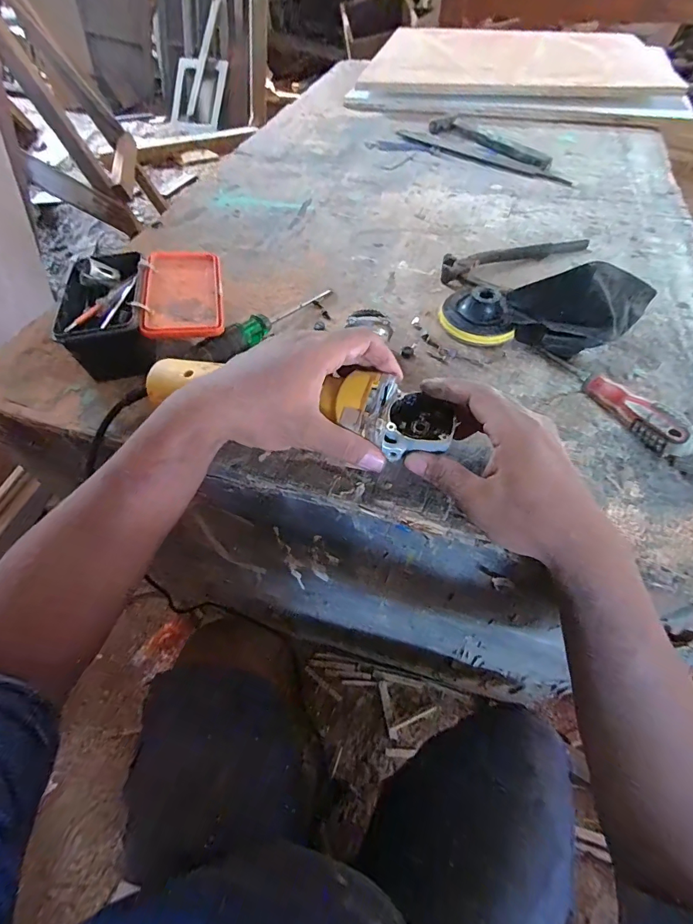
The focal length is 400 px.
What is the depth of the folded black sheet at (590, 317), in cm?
42.5
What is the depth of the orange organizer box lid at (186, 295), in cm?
43.1
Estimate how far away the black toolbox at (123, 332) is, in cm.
44.2
